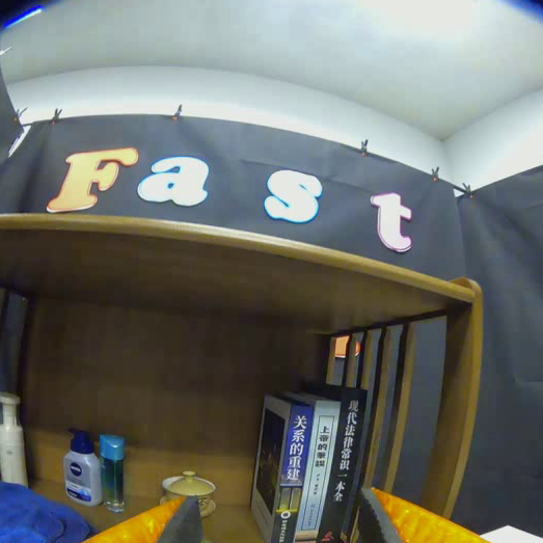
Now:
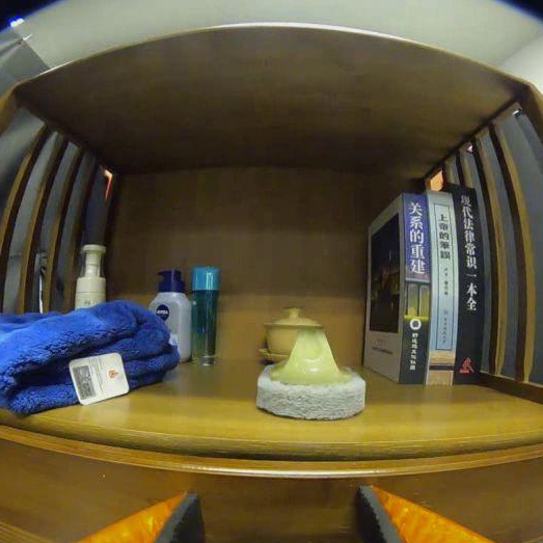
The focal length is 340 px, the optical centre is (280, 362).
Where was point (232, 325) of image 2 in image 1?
[136, 472]
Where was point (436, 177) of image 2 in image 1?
[342, 338]
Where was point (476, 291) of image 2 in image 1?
[343, 486]
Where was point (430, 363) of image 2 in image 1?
[296, 538]
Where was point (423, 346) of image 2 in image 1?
[290, 528]
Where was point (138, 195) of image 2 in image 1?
[50, 319]
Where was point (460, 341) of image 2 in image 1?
[323, 523]
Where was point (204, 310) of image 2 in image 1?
[112, 471]
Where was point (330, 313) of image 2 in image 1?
[225, 468]
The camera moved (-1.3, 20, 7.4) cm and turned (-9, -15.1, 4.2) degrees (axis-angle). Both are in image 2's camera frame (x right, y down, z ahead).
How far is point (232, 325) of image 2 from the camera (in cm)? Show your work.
In image 1: (136, 472)
Lens distortion: too large to triangulate
Estimated depth ≈ 51.6 cm
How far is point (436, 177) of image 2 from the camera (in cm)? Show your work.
In image 1: (342, 338)
Lens distortion: too large to triangulate
Estimated depth ≈ 42.5 cm
